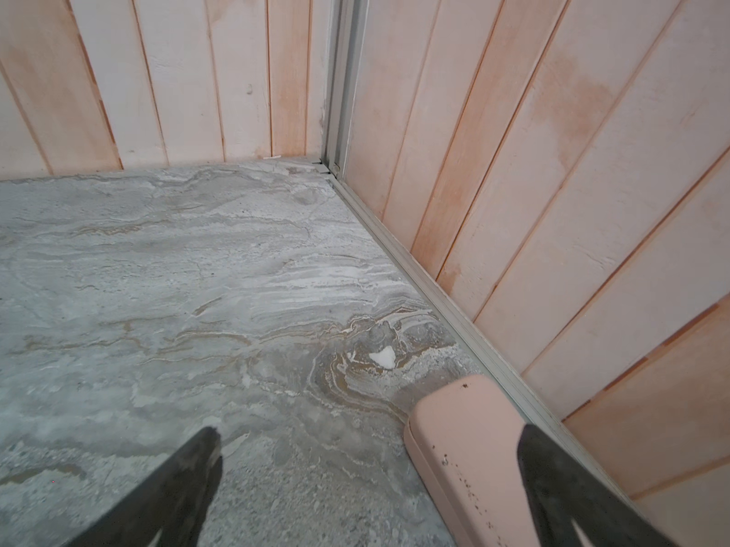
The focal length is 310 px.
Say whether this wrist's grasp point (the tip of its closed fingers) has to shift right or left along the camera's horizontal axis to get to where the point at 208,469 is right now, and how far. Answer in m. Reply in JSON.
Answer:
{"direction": "left", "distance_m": 0.042}

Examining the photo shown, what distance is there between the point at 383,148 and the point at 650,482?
0.411m

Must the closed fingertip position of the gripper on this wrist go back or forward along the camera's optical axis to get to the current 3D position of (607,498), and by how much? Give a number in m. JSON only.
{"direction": "back", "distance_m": 0.029}

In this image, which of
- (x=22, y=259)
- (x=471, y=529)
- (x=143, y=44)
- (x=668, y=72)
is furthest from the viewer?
(x=143, y=44)

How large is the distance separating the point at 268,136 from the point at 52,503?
418 millimetres

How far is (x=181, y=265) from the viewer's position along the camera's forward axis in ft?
0.890

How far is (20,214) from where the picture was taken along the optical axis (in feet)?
0.908

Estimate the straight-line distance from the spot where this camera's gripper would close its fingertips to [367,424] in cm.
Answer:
12.2

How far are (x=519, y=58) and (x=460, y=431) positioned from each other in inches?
10.76

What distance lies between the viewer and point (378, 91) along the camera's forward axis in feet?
1.296

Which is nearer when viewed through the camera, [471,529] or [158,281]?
[471,529]

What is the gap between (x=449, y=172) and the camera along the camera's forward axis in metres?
0.335

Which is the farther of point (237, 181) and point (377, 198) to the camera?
point (377, 198)

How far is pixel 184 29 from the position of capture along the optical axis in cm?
33.6

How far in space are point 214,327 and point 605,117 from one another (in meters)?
0.318

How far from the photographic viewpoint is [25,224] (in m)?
0.270

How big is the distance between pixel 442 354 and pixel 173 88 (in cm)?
41.0

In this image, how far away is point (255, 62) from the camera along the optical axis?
0.386 metres

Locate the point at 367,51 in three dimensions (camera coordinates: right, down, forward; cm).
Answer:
(0.3, -27.0, 39.2)

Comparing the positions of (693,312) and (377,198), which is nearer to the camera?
(693,312)

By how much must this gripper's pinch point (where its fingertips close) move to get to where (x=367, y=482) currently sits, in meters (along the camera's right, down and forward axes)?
(0.002, 0.068, 0.089)

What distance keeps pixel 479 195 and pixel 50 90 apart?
0.450m

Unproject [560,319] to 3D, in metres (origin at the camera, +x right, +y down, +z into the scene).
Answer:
(0.173, 0.038, 0.269)

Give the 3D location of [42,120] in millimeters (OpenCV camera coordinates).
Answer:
(-340, -152, 322)

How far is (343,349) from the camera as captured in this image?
24.4cm

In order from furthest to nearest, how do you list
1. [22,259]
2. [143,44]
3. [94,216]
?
1. [143,44]
2. [94,216]
3. [22,259]

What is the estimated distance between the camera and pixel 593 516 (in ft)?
0.222
